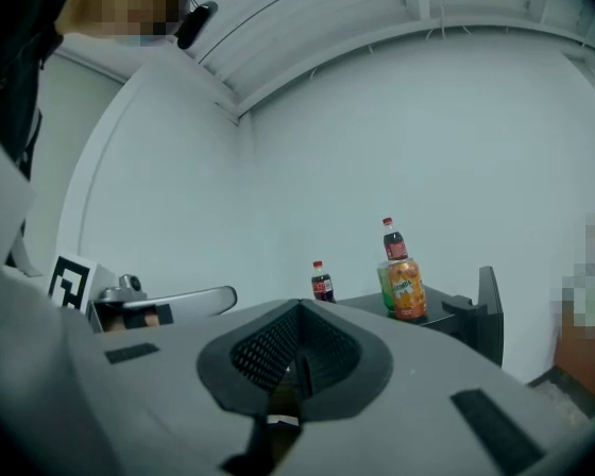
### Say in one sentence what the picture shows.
The picture shows a wide-angle view past a grey and black gripper towards some drinks on a dark surface by a pale wall.

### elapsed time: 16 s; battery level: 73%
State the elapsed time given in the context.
16 s

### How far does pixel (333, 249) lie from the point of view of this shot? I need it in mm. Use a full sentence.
The scene depth at pixel (333, 249) is 876 mm.

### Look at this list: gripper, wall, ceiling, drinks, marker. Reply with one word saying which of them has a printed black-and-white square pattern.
Marker

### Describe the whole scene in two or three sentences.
A grey gripper with dark, textured fingers fills the lower part of the view. Beyond it, drinks with colourful labels stand on a dark surface in front of a plain pale wall. A black-and-white square marker and a metal lever-like part are on the left, and white beams cross the ceiling.

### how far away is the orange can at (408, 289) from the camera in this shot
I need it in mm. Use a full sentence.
The camera's distance to the orange can at (408, 289) comes out to 260 mm.

